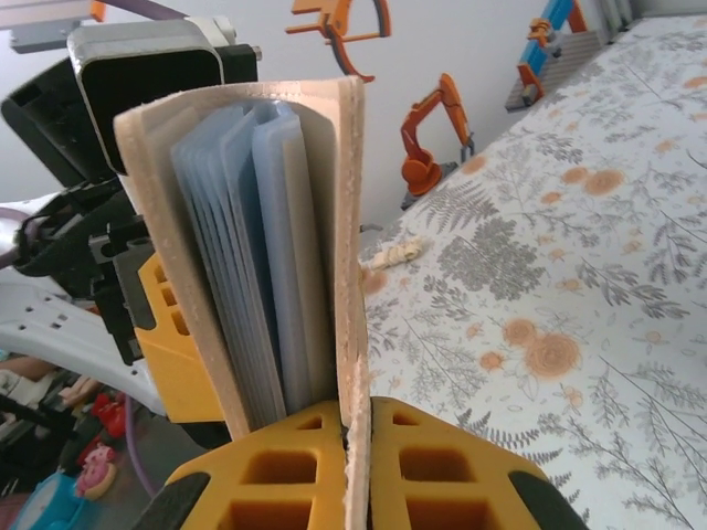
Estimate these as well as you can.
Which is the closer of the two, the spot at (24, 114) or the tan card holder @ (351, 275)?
tan card holder @ (351, 275)

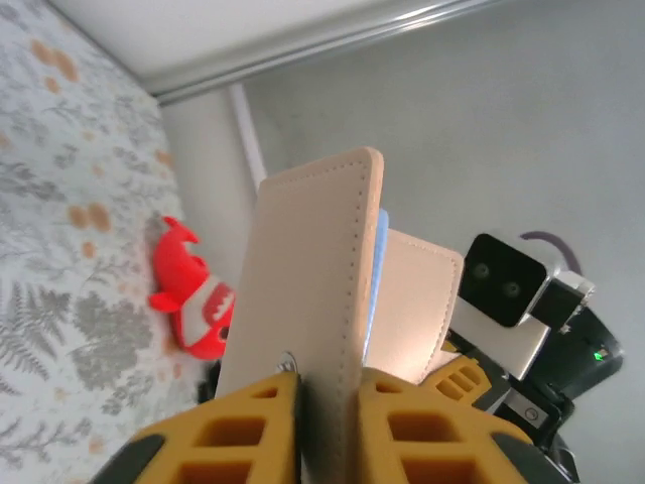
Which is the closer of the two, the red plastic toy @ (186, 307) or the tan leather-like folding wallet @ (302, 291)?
tan leather-like folding wallet

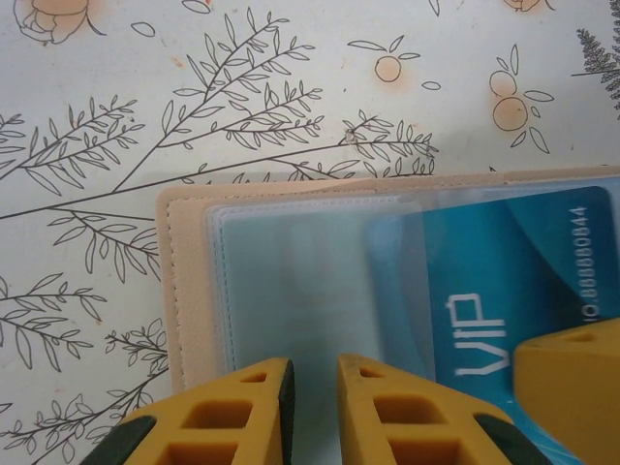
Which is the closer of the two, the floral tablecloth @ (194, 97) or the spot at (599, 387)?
spot at (599, 387)

